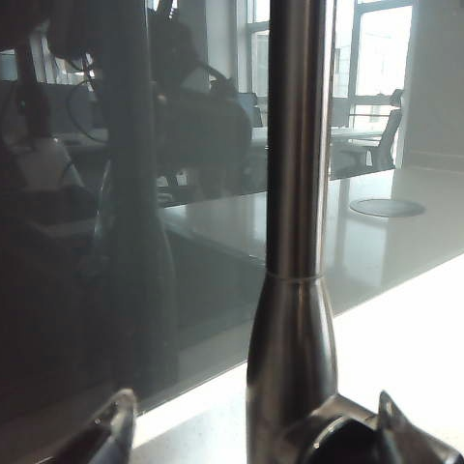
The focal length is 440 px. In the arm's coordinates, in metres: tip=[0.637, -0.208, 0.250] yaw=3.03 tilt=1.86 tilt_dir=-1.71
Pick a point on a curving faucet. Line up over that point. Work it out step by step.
Curving faucet: at (302, 422)
Spot straight below the gripper: below the picture
Gap right in the picture ≈ 0.009 m
Gap up in the picture ≈ 0.076 m
Picture right, in the arm's axes = (cos(yaw), sin(yaw)) = (cos(3.03), sin(3.03)) = (-0.994, 0.111)
Picture up, in the arm's axes = (-sin(yaw), cos(yaw)) = (-0.111, -0.994)
Move = gap right · picture right + gap up · picture up = 0.009 · (-0.994, 0.111) + 0.076 · (-0.111, -0.994) = (-0.017, -0.075) m
Goal = tip + move = (0.637, -0.208) + (-0.017, -0.075) = (0.620, -0.283) m
Length of the move = √((-0.017)² + (-0.075)²) = 0.077 m
Lined up before the move (within 0.02 m)? 0.077 ≥ 0.02, so no
